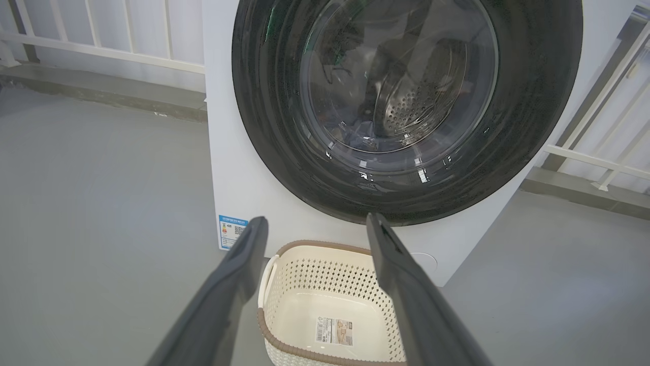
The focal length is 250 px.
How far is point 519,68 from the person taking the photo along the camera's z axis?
0.319m

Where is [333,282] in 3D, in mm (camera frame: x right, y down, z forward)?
(25, 235, 554)

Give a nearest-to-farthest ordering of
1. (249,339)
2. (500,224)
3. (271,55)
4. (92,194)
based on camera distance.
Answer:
(271,55)
(249,339)
(92,194)
(500,224)

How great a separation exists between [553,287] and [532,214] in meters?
0.449

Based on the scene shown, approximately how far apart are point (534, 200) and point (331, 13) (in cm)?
135.2

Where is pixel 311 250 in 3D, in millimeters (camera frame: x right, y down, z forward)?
(-24, 151, 516)

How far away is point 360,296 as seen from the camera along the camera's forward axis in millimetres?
554

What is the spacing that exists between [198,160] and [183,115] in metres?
0.334

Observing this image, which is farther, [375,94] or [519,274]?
[519,274]

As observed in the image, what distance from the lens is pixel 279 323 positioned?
1.595 feet

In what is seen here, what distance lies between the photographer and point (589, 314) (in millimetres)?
630

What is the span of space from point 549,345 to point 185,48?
1545 millimetres

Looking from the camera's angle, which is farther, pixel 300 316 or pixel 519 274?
pixel 519 274

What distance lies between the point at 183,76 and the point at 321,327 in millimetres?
1209

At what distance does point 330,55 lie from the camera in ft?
1.222

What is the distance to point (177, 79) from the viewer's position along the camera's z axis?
1.162 meters

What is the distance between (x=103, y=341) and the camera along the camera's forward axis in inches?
15.90

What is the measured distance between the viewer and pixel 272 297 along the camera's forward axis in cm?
45.1

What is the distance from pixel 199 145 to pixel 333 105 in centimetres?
77.7

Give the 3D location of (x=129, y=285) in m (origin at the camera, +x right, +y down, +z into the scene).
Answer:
(-0.393, 0.220, 0.493)

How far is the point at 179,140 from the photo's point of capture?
1000 mm

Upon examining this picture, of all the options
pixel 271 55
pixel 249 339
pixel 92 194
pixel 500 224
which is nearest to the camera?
pixel 271 55

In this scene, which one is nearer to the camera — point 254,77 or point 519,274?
point 254,77
